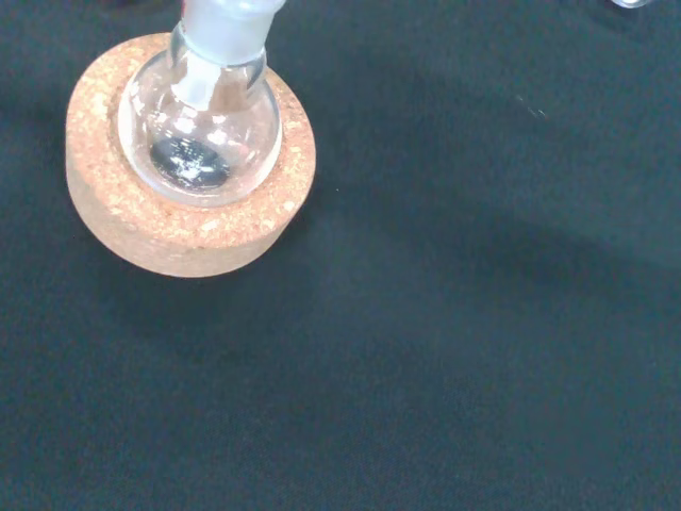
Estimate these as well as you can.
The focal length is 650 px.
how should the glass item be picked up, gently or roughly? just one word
gently
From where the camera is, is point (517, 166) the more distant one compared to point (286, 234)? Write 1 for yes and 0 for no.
1
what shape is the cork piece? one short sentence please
it's round, like a thick disc or ring.
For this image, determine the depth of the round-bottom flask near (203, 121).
19.0 cm.
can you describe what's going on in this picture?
a clear glass flask with a rounded body is sitting on a cork ring at the upper left. the surface underneath is dark and mostly empty, with just a bit of something shiny peeking in at the top right corner.
